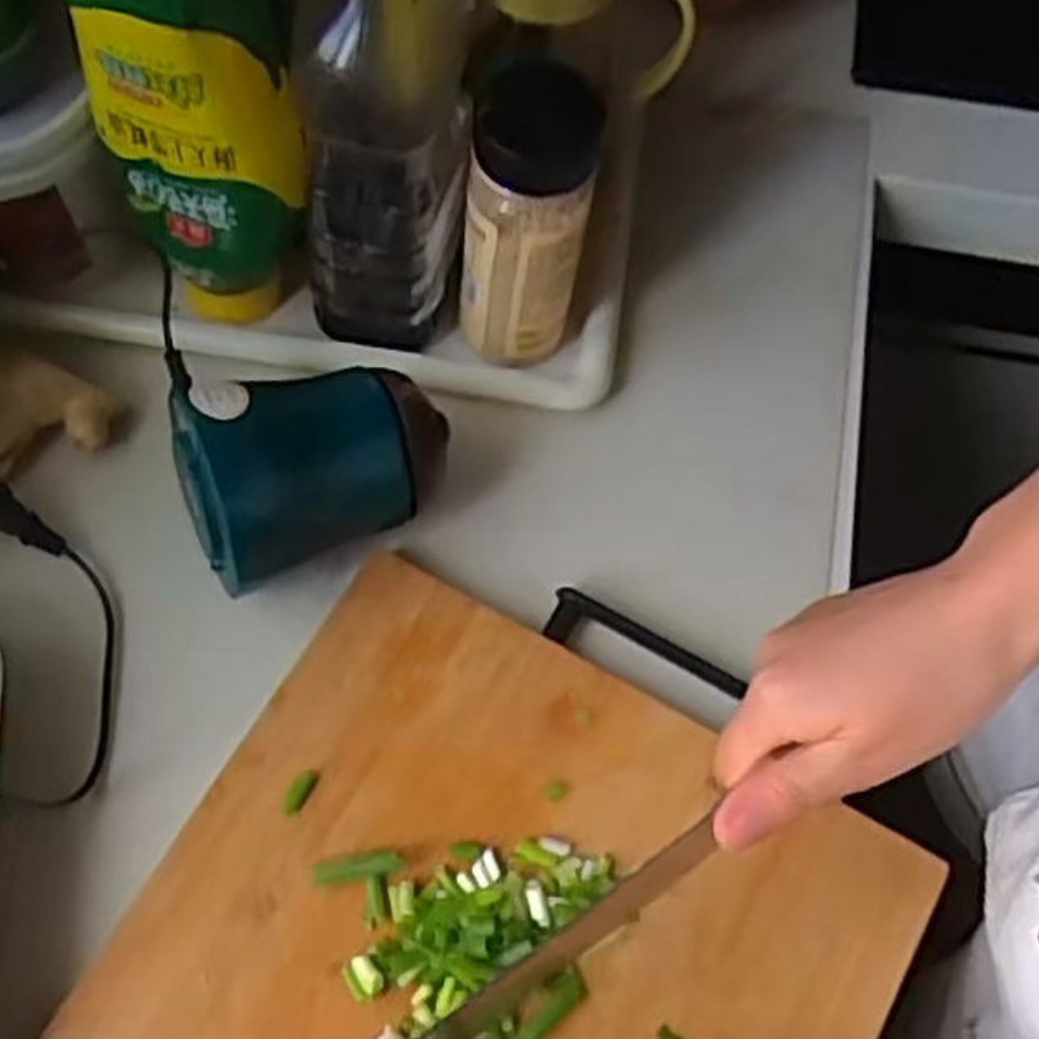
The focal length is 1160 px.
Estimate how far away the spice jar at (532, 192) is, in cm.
55.8
